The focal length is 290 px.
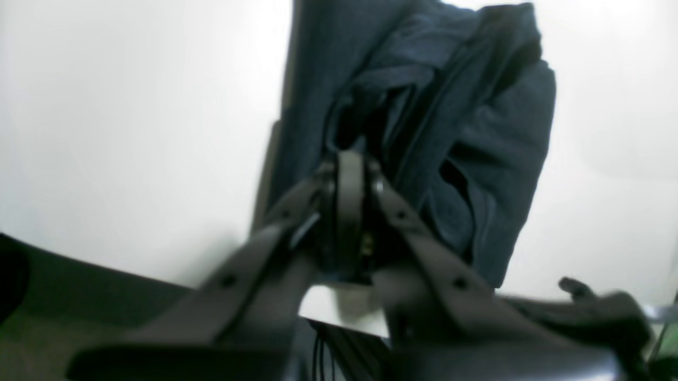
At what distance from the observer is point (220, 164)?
17.3cm

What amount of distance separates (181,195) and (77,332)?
1042 millimetres

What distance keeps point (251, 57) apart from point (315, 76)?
4.1 cm

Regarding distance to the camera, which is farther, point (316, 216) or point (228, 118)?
point (228, 118)

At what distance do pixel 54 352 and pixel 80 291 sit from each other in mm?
193

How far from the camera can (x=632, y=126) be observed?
33.3 cm

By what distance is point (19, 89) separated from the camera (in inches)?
5.43

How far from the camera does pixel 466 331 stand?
0.05 m

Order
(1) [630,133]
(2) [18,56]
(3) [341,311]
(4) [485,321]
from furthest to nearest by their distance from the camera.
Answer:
(1) [630,133]
(3) [341,311]
(2) [18,56]
(4) [485,321]

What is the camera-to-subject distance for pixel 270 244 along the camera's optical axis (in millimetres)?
76

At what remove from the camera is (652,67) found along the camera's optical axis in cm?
33.5

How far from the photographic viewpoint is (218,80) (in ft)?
0.55

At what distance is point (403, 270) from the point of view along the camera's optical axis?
0.08 metres

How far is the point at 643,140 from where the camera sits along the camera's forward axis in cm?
34.4

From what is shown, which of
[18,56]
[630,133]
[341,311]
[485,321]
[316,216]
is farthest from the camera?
[630,133]

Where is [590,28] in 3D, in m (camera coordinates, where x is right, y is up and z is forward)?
(0.251, 0.169, 0.289)

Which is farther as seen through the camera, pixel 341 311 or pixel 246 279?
pixel 341 311

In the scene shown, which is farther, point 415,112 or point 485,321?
point 415,112

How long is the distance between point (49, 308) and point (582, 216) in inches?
48.78

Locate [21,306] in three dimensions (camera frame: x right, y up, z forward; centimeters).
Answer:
(-89.3, -31.3, 77.4)

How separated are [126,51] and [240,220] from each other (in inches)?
4.33

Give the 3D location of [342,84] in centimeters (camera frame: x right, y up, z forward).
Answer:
(-0.1, 6.5, 17.0)

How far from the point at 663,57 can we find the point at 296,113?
46.6cm
